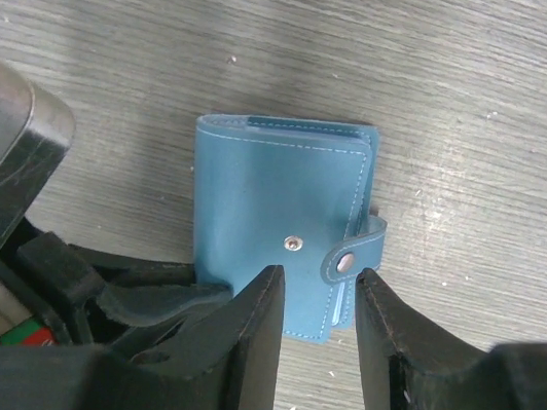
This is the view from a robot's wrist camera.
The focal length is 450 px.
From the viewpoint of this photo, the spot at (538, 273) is 0.211 meters away.
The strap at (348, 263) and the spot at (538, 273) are 0.104 meters apart.
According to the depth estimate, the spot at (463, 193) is 0.203 meters from the camera.
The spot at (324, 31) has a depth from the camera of 0.190 meters.
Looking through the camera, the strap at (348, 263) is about 0.191 meters away.
